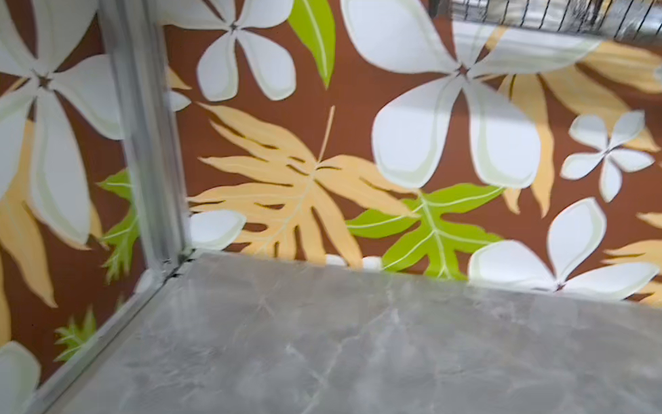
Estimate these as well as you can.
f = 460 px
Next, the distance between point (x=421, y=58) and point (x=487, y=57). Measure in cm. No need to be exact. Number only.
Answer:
7
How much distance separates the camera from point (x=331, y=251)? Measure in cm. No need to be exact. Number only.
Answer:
58
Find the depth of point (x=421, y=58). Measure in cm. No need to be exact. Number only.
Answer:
46
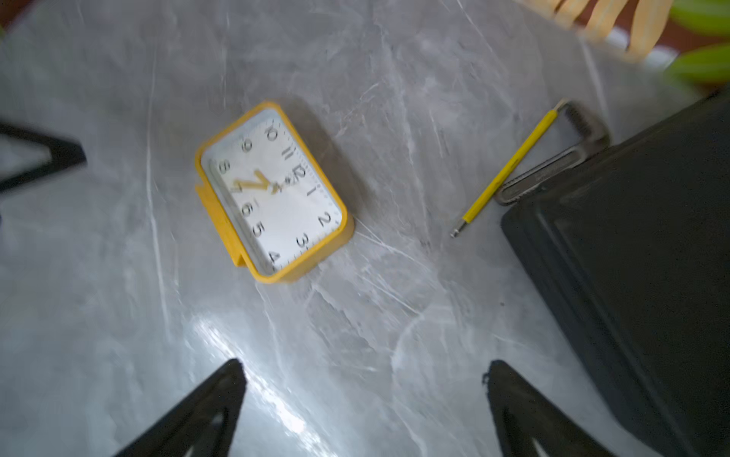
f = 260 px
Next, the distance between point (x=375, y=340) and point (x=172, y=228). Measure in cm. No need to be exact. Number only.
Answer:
24
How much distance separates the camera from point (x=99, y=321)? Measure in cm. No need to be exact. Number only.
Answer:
27
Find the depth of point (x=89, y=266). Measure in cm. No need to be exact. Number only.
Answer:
28
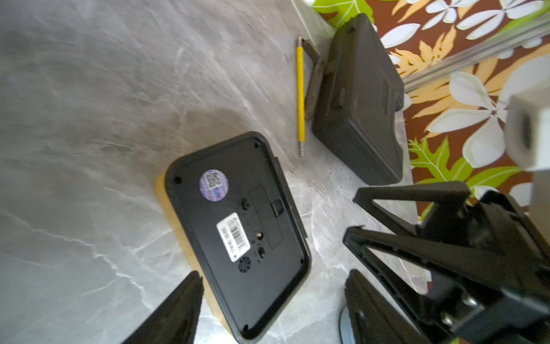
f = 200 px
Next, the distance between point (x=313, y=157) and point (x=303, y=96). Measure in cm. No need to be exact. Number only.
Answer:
8
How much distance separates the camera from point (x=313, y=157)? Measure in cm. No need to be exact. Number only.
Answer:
30
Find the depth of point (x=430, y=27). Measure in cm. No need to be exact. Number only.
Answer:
46
